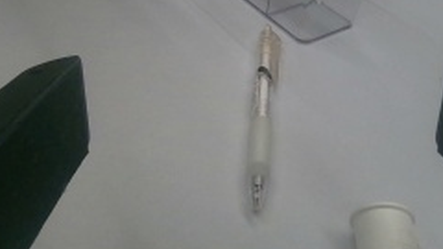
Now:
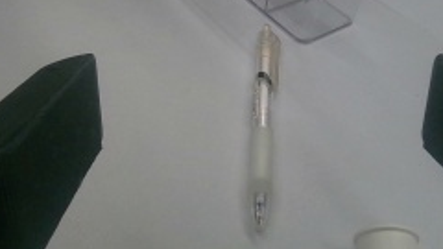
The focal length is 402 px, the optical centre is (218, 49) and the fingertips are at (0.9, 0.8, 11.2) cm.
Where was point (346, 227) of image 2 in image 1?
[343, 211]
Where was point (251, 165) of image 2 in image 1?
[249, 152]
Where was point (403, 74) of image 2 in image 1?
[403, 73]
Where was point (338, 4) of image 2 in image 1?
[338, 8]
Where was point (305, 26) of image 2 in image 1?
[305, 28]
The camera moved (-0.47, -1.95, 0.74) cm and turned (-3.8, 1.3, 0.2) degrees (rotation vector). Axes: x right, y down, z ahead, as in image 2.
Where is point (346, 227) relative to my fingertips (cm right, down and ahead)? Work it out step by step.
Same point in image 1: (343, 211)
Lens distortion: small
Without the rotation = (343, 211) rotated by (3.8, -1.3, -0.2) degrees = (331, 179)
Shift in y = 179 - 227 = -48 px
Pixels from centre = 179 - 49 = 130 px
Depth = (focal length * move down - pixels from centre * move ahead) / shift = (402 * (-1.95) - 130 * 0.74) / (-48) = (-783.9 - 96.2) / (-48) = -880.1 / (-48) = 18.3 cm
Right of the camera = (x - centre x) * depth / focal length = (346 - 218) * 18.3 / 402 = 5.8 cm
Down from the camera = (y - centre y) * depth / focal length = (227 - 49) * 18.3 / 402 = 8.1 cm
From the fingertips = (right, down, depth) - fingertips = (5.8, 8.1, 18.3) - (0.9, 0.8, 11.2) = (4.9, 7.3, 7.1) cm
If I closed now, would that point be between the fingertips? no
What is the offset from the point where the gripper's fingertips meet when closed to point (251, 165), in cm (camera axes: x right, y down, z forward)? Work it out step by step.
Same point in image 1: (249, 152)
Lens distortion: small
Without the rotation = (249, 152) rotated by (3.8, -1.3, -0.2) degrees = (240, 124)
Shift in y = 124 - 165 = -41 px
Pixels from centre = 124 - 49 = 75 px
Depth = (focal length * move down - pixels from centre * move ahead) / shift = (402 * (-1.95) - 75 * 0.74) / (-41) = (-783.9 - 55.5) / (-41) = -839.4 / (-41) = 20.5 cm
Right of the camera = (x - centre x) * depth / focal length = (251 - 218) * 20.5 / 402 = 1.7 cm
Down from the camera = (y - centre y) * depth / focal length = (165 - 49) * 20.5 / 402 = 5.9 cm
From the fingertips = (right, down, depth) - fingertips = (1.7, 5.9, 20.5) - (0.9, 0.8, 11.2) = (0.8, 5.1, 9.3) cm
If I closed now, would that point be between the fingertips? no
